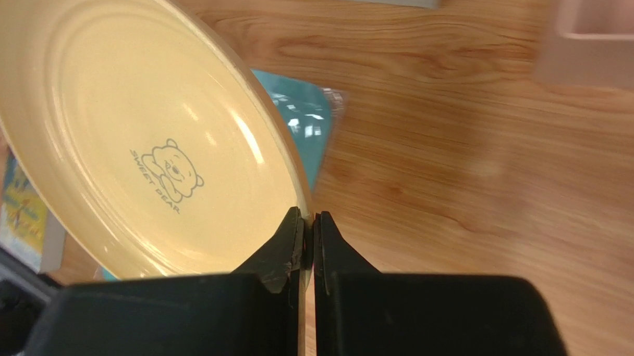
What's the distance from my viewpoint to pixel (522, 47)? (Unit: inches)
Approx. 9.1in
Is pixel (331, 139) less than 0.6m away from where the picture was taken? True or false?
True
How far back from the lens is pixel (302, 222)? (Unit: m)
Approx. 0.122m
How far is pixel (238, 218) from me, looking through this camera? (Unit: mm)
Approx. 171mm
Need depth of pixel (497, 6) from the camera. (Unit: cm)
Approx. 23.6cm
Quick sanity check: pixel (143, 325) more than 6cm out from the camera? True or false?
False
